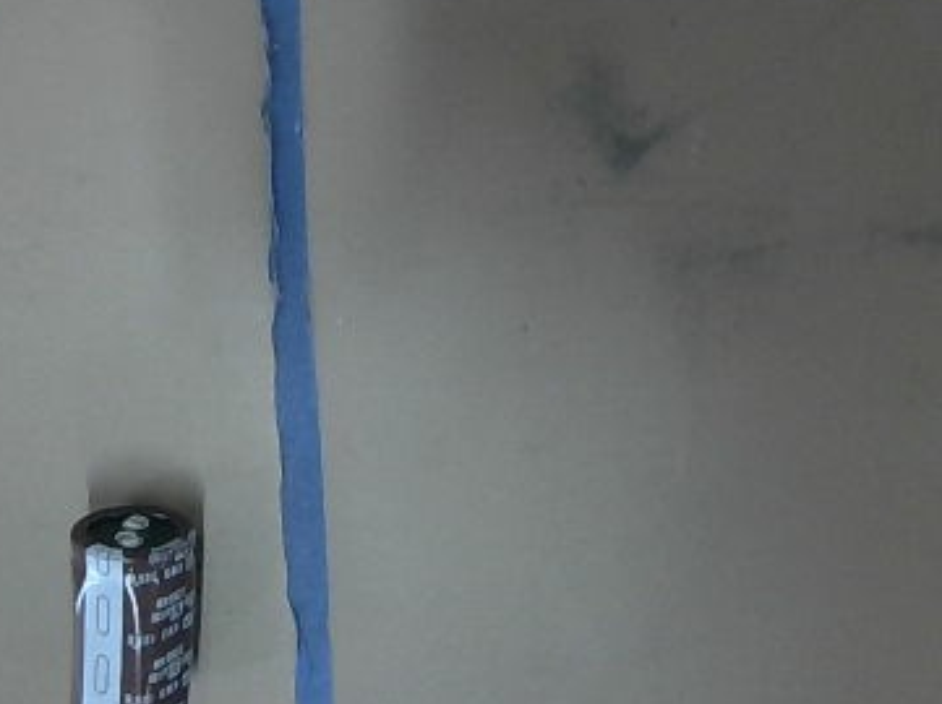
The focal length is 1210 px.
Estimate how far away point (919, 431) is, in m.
0.292
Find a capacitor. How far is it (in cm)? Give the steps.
Pixel: (136, 556)
Endpoints: (76, 624), (199, 624)
Apparent size = 199 − 76 = 123 px
Actual size ≈ 3.0 cm
Distance = focal length × actual size ÷ apparent size = 1210 × 3.0 ÷ 123 = 29.5 cm
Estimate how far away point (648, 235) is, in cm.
28.3
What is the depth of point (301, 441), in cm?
30.3
